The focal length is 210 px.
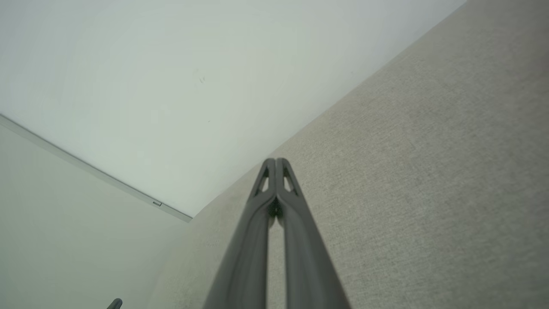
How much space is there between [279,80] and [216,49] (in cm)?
19.1

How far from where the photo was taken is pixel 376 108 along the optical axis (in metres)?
0.317

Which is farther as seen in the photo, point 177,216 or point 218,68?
point 177,216

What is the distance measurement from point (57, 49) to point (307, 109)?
0.788 metres

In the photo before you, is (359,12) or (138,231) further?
(138,231)

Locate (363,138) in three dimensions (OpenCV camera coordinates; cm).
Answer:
(12.5, -1.9, 29.5)

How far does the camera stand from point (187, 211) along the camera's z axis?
102.9 cm

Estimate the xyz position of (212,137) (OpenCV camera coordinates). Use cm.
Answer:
(-21.7, -5.0, 74.6)

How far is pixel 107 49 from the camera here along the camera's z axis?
599mm

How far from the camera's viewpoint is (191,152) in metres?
0.799

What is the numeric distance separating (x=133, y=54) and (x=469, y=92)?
758 mm

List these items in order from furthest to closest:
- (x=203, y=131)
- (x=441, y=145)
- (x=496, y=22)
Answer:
(x=203, y=131)
(x=496, y=22)
(x=441, y=145)

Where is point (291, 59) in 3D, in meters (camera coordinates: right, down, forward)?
(0.045, -0.248, 0.565)

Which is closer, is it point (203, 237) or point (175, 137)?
point (203, 237)

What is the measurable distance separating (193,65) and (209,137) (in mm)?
244

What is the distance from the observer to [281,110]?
2.153 feet

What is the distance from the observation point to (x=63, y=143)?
0.809 meters

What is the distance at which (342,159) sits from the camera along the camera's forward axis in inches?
11.79

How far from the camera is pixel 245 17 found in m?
0.520

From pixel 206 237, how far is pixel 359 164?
1.357 feet

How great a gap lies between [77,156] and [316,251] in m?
1.148

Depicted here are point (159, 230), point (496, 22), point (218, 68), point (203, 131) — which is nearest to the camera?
point (496, 22)

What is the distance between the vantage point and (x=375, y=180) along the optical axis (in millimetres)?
236
